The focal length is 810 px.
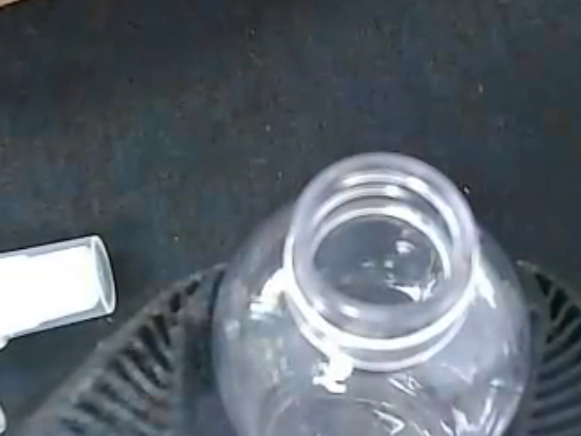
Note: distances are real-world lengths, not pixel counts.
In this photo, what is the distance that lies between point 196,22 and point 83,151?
0.138 feet

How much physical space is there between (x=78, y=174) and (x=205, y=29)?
4.7 centimetres

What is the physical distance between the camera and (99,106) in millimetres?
203

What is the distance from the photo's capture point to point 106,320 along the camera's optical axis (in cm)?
19.8

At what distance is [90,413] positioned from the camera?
10.2cm

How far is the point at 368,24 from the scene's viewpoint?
203mm

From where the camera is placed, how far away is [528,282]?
12.5 centimetres

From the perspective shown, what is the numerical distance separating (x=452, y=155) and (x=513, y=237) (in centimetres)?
2.5

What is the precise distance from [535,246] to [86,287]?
0.106 meters

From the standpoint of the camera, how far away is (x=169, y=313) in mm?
123

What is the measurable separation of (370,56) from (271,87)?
2.6 cm

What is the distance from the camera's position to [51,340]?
0.198 metres

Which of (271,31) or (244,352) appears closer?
(244,352)

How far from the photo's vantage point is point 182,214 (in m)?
0.200

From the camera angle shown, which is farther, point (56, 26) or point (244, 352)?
point (56, 26)

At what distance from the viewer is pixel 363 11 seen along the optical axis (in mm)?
203

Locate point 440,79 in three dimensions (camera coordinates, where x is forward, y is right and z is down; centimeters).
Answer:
(20.1, 3.8, -3.5)

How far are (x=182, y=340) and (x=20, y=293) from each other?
0.082 meters

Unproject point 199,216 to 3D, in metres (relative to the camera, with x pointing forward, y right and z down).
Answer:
(0.199, -0.022, 0.000)

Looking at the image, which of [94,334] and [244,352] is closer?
[244,352]

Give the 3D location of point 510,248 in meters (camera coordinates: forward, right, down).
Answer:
(0.196, 0.054, 0.008)
